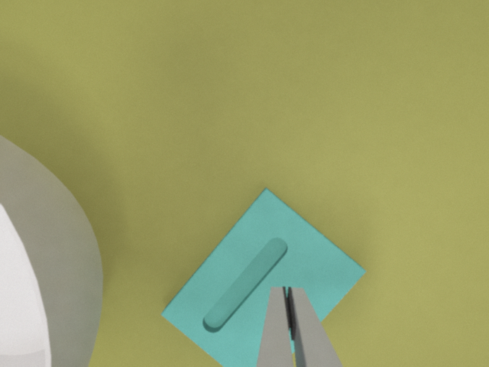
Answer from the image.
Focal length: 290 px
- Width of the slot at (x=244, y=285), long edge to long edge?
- roughly 0.011 m
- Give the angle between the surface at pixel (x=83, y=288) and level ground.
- roughly 79 degrees
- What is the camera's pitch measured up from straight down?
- roughly 5 degrees
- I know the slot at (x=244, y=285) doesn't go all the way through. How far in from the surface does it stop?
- roughly 0.005 m
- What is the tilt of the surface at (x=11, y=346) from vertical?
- roughly 90 degrees
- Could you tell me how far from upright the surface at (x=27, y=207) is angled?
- roughly 4 degrees
